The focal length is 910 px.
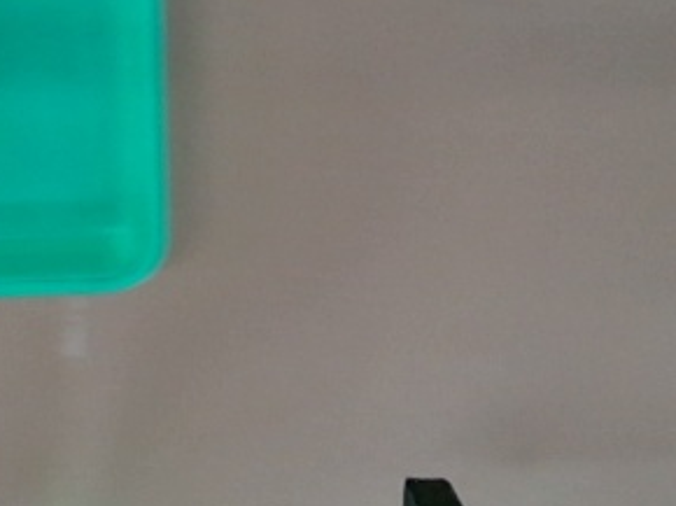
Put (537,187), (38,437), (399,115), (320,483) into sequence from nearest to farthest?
(399,115), (537,187), (38,437), (320,483)

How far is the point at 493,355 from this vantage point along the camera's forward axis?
26.30 inches

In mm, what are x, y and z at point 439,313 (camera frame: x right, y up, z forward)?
(66, -39, 636)

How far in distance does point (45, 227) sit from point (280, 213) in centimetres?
14.6

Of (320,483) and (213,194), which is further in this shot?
(320,483)

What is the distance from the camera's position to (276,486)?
70.6 centimetres

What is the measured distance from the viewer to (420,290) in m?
0.623

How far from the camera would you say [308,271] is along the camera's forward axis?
596 mm

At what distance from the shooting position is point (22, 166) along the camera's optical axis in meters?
0.510

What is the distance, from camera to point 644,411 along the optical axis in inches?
28.69

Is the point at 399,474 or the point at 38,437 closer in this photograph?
the point at 38,437

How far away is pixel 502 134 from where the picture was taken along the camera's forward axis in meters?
0.564

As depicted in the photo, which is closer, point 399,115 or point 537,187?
point 399,115

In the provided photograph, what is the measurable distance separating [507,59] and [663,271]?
0.681 feet

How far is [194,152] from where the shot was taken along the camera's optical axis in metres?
0.529

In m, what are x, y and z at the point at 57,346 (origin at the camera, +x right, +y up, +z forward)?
(-0.187, -0.063, 0.592)

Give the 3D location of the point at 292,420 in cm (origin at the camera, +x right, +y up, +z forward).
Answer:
(-3.5, -12.0, 67.0)

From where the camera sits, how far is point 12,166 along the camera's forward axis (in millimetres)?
508

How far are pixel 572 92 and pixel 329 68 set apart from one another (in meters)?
0.148

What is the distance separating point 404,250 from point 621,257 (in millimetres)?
149

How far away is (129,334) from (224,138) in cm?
15.8

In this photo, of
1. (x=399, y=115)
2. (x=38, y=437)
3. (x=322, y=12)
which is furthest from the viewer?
(x=38, y=437)

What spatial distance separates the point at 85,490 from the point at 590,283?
0.391 meters
